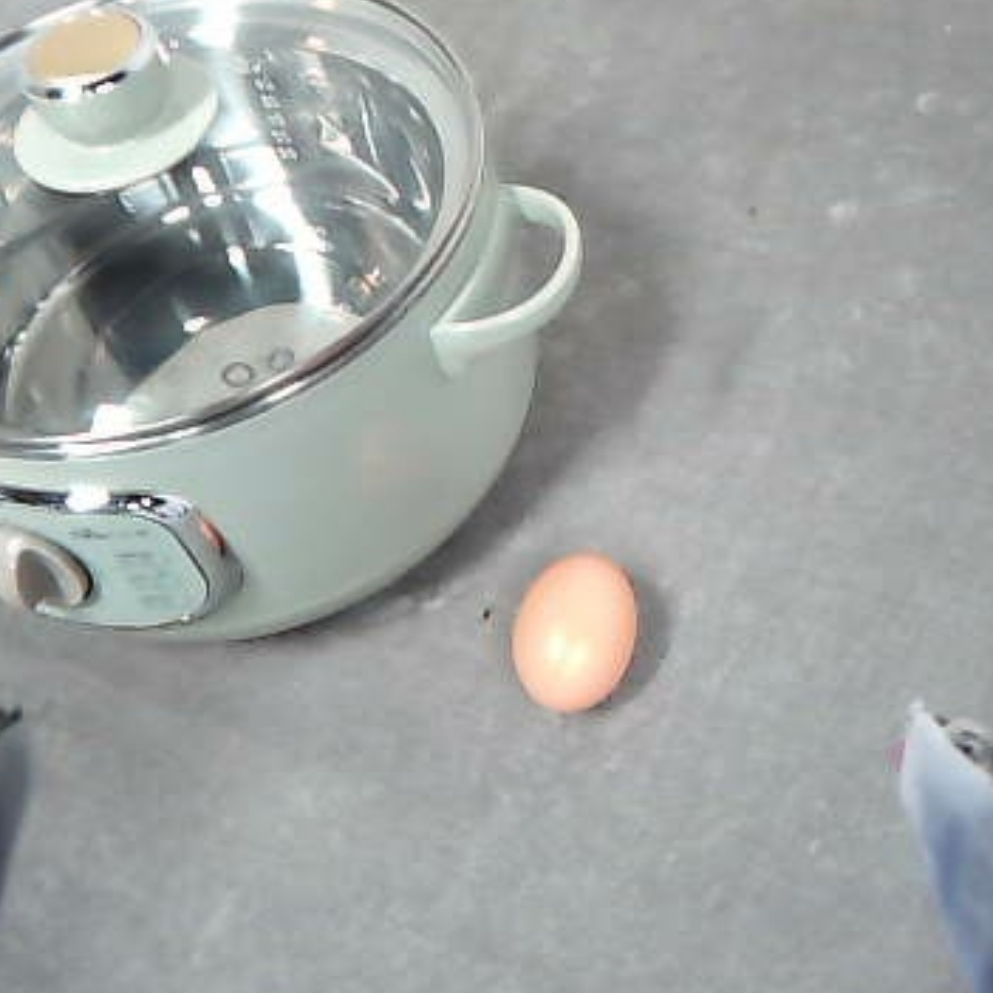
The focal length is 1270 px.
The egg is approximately 42 millimetres in width.
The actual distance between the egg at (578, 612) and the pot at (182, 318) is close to 245 millimetres.
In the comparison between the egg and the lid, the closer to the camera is the egg.
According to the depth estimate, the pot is 567 millimetres from the camera.
